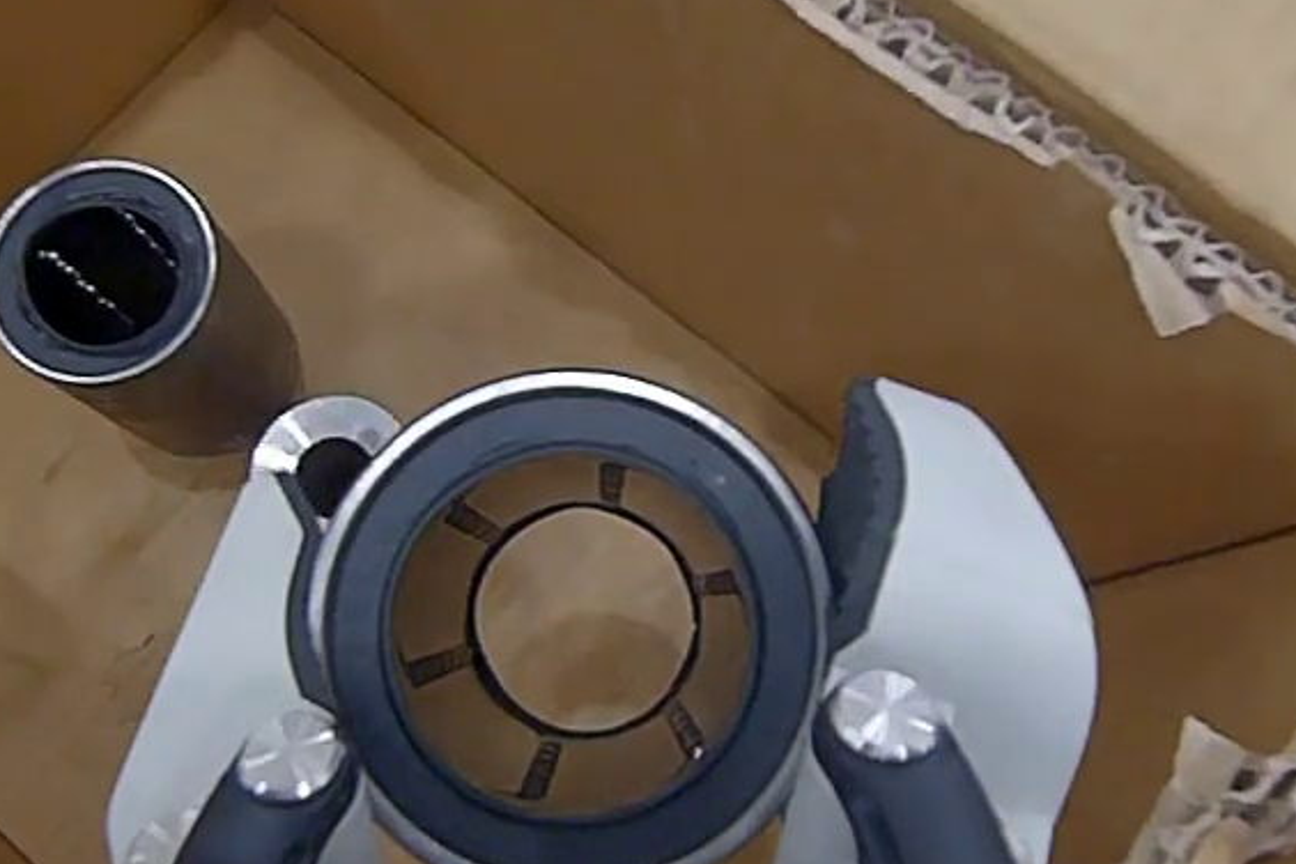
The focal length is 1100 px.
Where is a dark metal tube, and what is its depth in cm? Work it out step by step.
Pixel: (104, 274)
Edge pixels: (67, 389), (221, 234)
Apparent span = √((221 - 67)² + (389 - 234)²) = 218 px
Physical span ≈ 4.5 cm
Distance = focal length × physical span / apparent span = 1100 × 4.5 / 218 = 22.7 cm
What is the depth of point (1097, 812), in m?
0.17
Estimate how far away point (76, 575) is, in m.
0.28
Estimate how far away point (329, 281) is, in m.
0.30
